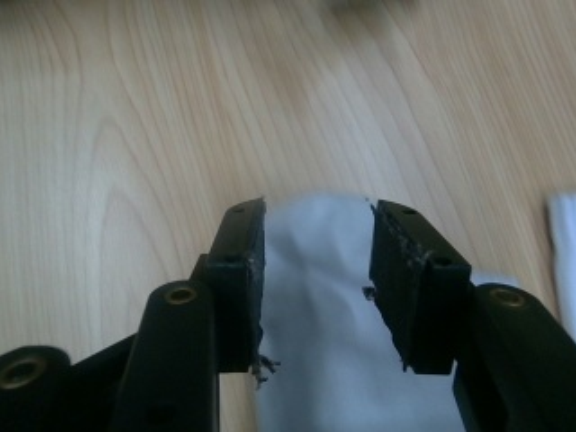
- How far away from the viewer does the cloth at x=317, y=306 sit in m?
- 0.137 m
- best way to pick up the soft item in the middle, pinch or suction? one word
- Pinch
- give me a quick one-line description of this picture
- An open, worn black gripper is over a pale cloth on a light wood-grain surface, with part of another pale item at the right edge.
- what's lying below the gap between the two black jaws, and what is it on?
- A pale bluish-white cloth is lying on a wood-grain surface.
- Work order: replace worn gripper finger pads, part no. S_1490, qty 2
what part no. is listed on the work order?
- S_1490
